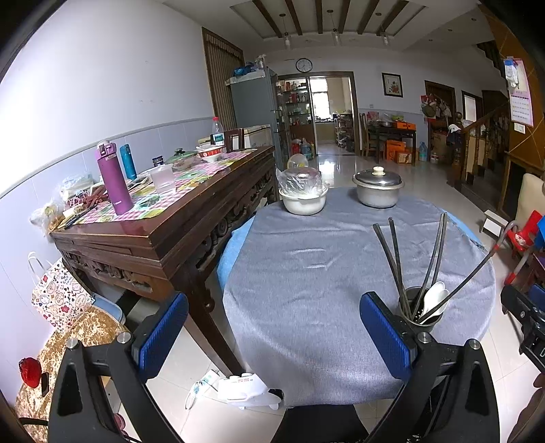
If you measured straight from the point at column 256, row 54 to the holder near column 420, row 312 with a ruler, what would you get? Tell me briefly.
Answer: approx 488.7 cm
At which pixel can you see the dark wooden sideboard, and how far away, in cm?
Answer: column 163, row 218, 39.6 cm
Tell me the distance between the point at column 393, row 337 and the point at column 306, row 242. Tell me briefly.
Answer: 53.7 cm
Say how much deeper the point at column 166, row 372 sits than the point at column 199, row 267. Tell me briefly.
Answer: by 27.6 cm
